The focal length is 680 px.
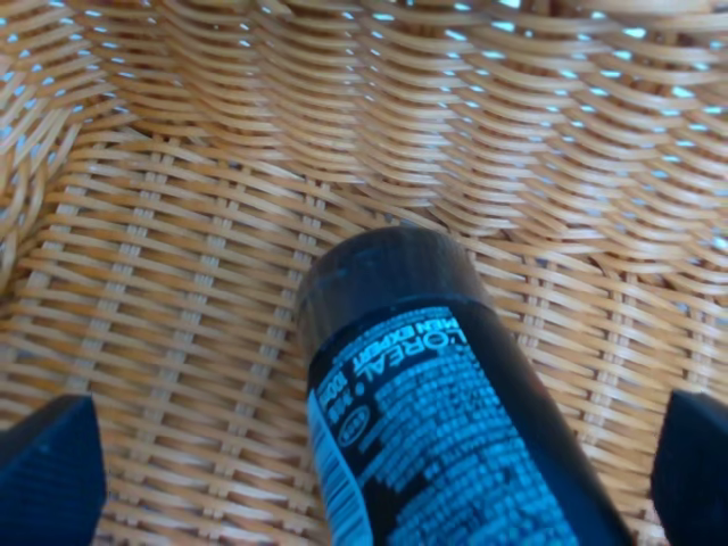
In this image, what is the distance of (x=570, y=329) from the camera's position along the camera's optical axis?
192mm

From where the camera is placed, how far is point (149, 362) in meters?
0.19

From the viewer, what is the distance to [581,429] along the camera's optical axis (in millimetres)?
187

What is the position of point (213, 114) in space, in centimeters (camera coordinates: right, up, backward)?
(-4.1, 4.5, -18.9)

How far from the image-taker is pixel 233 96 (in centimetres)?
17.9

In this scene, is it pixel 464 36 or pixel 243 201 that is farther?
pixel 243 201

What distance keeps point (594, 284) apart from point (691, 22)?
0.08m

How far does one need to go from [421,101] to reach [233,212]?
66mm

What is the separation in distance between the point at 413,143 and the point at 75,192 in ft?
0.33

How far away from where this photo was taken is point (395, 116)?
0.558 ft

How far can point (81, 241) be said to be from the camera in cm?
19.7

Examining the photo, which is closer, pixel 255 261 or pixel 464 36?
pixel 464 36

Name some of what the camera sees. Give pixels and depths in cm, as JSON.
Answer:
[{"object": "basket floor", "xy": [229, 171], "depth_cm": 19.9}]

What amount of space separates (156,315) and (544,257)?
110mm

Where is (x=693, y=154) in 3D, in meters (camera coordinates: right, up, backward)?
(0.076, 0.028, -0.158)

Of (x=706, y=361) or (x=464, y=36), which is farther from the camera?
(x=706, y=361)

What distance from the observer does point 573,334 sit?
0.628 feet

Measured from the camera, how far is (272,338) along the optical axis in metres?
0.19
